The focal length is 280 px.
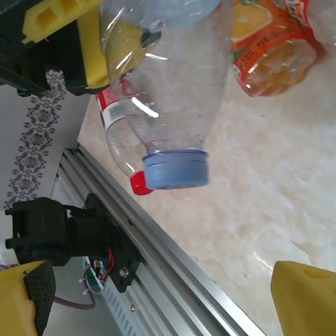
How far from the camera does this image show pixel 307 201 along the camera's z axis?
0.23m

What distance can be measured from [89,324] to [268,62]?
0.47 metres

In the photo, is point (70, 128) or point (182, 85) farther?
point (70, 128)

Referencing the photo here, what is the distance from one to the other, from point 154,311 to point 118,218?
0.15 meters

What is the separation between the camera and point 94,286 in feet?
1.55

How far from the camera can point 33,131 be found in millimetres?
630

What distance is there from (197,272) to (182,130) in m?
0.23

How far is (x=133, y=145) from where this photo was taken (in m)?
0.38

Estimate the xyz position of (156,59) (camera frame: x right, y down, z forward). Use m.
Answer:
(-0.005, -0.050, 0.127)

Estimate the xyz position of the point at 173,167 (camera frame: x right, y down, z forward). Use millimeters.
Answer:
(3, 0, 125)

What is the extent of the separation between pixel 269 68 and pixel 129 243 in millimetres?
297

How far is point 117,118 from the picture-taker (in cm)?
37.8

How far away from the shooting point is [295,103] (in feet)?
0.82

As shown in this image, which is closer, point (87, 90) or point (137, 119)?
point (137, 119)

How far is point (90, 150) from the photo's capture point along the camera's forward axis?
56.5cm

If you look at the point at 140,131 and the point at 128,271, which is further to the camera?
the point at 128,271

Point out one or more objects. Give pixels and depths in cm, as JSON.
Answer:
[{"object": "orange-label bottle", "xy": [269, 42], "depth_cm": 21.1}, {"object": "aluminium rail", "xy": [168, 273], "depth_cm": 34.6}]

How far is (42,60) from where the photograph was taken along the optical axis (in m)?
0.17
